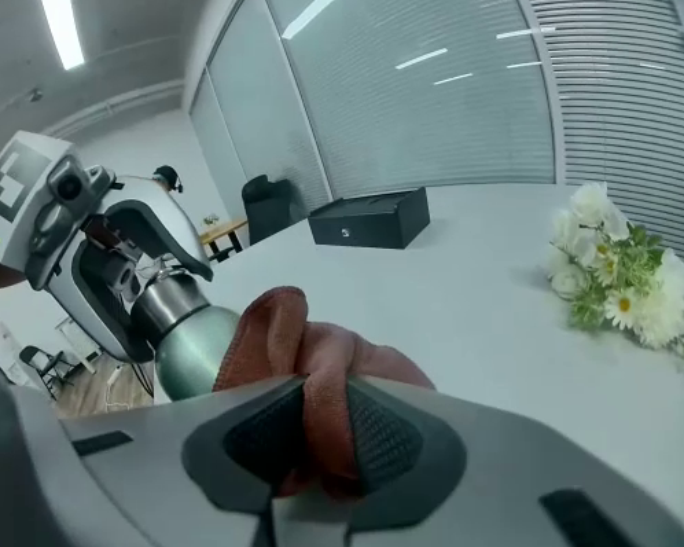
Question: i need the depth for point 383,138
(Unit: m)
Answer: That's 0.836m.

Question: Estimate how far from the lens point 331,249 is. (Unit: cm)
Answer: It's about 46.3cm away.

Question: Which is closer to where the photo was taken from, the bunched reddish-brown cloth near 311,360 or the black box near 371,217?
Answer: The bunched reddish-brown cloth, by the look of it.

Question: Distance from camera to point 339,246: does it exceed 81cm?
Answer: No.

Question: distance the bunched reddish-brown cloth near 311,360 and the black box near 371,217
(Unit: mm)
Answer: They're about 309mm apart.

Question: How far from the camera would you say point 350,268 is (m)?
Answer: I'd say 0.359m.

